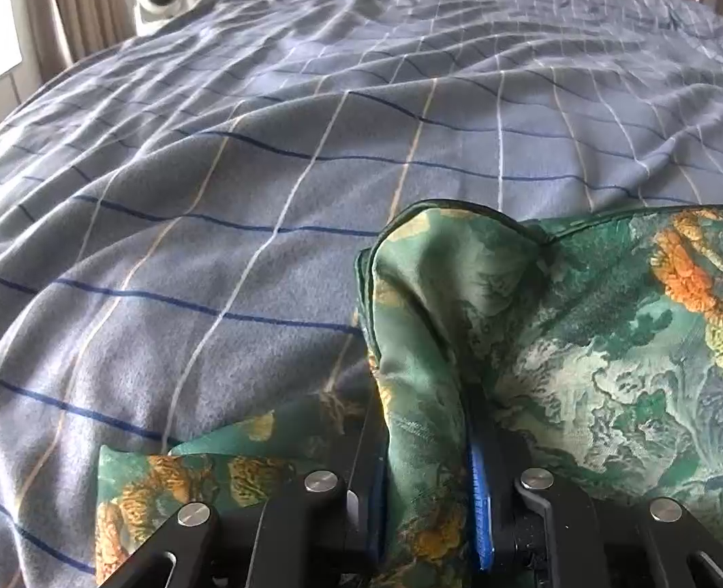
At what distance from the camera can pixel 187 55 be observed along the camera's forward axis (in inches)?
18.06

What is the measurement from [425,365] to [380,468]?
0.029 metres

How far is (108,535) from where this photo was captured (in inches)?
3.28

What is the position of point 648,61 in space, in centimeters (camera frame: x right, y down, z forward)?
(40.5, -35.0, 44.0)

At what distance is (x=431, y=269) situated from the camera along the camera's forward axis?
0.118m

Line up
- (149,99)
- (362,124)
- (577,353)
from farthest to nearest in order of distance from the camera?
(149,99)
(362,124)
(577,353)

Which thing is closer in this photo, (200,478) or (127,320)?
(200,478)

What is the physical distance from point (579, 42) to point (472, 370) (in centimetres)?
59.2

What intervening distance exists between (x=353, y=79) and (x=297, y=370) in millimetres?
244

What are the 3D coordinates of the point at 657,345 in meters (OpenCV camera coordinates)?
(0.093, 0.017, 0.109)

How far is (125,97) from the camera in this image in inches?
13.95

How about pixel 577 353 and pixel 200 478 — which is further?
pixel 577 353

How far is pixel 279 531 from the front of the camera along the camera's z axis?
64mm

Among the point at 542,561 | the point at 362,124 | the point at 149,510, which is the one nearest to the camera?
the point at 542,561

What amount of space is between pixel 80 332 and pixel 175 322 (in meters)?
0.048

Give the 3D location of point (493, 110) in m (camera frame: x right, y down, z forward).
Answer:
(0.081, -0.119, 0.243)

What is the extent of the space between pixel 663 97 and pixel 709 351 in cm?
35.2

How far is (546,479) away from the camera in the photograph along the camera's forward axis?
7.2 cm

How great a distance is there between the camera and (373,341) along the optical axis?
0.110m

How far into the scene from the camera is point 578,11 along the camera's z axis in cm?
75.2

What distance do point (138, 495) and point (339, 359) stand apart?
0.075m

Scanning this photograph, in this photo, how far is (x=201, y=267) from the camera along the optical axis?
0.163 metres

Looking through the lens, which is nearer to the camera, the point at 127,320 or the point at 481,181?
the point at 127,320
